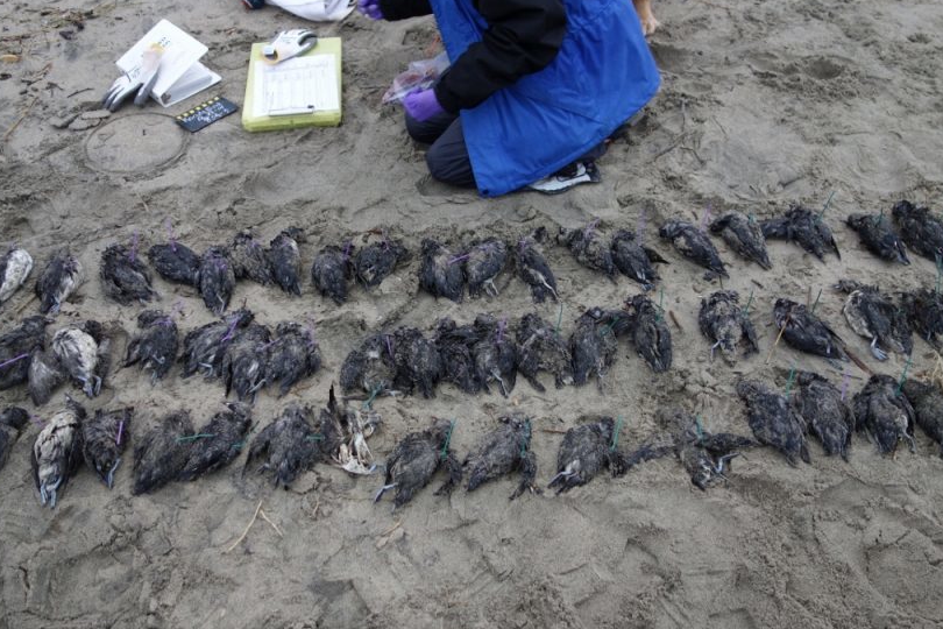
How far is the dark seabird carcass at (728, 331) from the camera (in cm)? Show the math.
Edges: (713, 292), (740, 356)
True size ≈ 32.6 cm
Apparent size = √((740 − 713)² + (356 − 292)²) = 69 px
Focal length ≈ 720 px
Depth = focal length × true size ÷ apparent size = 720 × 32.6 ÷ 69 = 340.2 cm
